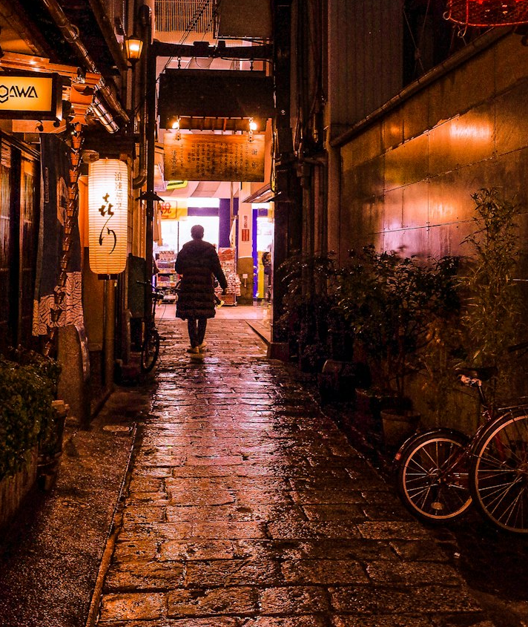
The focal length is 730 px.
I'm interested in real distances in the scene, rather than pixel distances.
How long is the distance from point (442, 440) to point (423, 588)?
178 cm

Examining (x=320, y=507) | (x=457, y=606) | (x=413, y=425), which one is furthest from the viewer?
(x=413, y=425)

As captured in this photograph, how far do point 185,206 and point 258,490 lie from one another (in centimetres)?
3452

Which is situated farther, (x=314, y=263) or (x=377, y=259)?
(x=314, y=263)

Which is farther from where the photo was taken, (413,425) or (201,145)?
(201,145)

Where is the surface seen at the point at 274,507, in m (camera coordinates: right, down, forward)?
(0.11, 2.04, 7.89)

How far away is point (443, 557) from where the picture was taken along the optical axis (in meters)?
6.61

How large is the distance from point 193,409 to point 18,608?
24.2 feet

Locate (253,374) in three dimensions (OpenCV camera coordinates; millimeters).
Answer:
(-247, 1365, 16713)

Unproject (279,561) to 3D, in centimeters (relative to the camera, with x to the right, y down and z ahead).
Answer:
(13, 212, 645)

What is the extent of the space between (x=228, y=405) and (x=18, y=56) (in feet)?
23.7

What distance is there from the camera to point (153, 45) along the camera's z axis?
19.6 metres

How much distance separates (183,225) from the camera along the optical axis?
4280 cm

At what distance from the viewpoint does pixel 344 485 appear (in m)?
8.69

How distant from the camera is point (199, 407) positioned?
13.0 metres

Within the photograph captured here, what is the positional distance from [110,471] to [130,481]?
1.35 feet

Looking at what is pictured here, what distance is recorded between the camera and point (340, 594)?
19.1ft

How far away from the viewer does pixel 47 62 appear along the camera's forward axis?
26.4 ft

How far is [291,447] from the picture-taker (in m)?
10.4

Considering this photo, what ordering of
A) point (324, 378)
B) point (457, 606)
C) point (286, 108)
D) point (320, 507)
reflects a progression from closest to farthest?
1. point (457, 606)
2. point (320, 507)
3. point (324, 378)
4. point (286, 108)

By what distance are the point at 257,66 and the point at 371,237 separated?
17.9 meters

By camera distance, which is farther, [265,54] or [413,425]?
[265,54]

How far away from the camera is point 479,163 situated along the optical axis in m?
8.57
